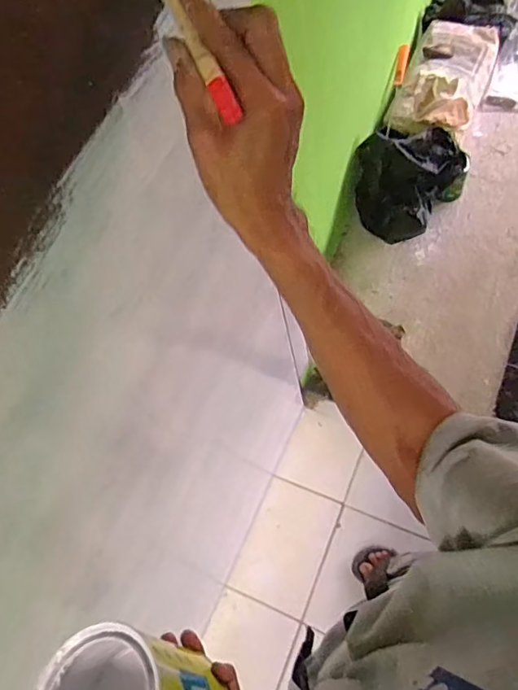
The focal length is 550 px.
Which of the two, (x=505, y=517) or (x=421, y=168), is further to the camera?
(x=421, y=168)

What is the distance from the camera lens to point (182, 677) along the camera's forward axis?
408 mm

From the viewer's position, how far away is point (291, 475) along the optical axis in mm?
1455

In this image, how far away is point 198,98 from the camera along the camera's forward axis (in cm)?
32.3

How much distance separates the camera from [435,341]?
1611 millimetres

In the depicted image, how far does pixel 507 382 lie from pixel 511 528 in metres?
1.339

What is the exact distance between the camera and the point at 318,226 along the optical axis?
1.684 m

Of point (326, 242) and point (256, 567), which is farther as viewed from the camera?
point (326, 242)

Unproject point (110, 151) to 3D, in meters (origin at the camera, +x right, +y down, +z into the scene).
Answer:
(-0.107, -0.140, 0.393)

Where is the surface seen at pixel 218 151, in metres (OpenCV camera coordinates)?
(-0.025, -0.118, 0.332)

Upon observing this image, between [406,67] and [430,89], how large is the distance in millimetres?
161

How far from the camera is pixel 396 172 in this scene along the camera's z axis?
1.641 metres

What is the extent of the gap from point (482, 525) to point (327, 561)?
1189 millimetres

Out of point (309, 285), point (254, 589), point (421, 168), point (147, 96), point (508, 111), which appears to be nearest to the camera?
point (309, 285)

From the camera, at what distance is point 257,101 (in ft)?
1.031

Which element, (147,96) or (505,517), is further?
(147,96)

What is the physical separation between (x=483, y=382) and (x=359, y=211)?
645 mm

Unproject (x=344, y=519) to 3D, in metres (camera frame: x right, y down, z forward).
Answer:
(0.225, 0.457, 1.425)

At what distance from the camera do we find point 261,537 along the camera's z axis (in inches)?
56.50

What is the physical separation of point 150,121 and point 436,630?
41.1 cm

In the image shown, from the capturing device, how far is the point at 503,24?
6.632ft

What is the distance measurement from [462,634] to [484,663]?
0.042m

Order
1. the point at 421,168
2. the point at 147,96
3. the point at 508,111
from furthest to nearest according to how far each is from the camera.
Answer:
the point at 508,111 → the point at 421,168 → the point at 147,96
